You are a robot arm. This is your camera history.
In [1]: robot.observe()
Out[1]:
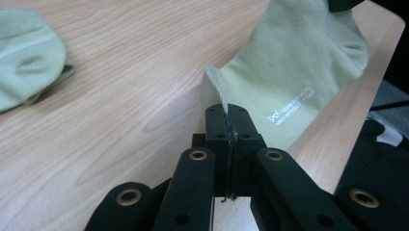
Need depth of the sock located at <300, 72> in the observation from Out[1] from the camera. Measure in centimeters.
14.8 cm
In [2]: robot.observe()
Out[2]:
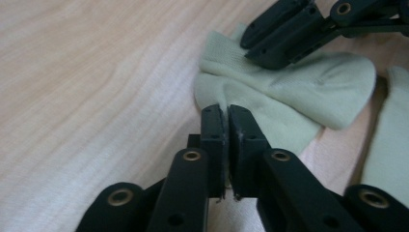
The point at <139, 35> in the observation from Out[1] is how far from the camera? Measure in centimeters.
19.6 cm
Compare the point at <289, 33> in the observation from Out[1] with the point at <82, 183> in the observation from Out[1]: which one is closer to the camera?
The point at <82, 183> in the observation from Out[1]
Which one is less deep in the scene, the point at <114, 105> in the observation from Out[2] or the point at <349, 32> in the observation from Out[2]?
The point at <349, 32> in the observation from Out[2]
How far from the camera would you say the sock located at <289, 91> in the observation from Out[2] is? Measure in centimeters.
10.4 cm
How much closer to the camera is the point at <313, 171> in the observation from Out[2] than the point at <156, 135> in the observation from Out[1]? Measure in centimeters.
3.3 cm
